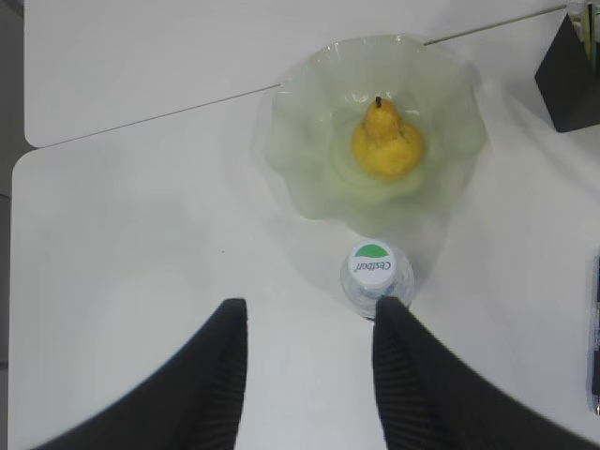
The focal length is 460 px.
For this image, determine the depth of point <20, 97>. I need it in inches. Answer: The camera is 26.6 inches from point <20, 97>.
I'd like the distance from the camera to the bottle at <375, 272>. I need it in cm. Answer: It's 30.0 centimeters away.
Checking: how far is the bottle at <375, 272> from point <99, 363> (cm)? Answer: Just about 35.9 centimeters.
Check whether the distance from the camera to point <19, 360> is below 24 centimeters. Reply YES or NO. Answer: NO
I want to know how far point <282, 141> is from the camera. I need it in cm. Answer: The camera is 49.1 centimeters from point <282, 141>.
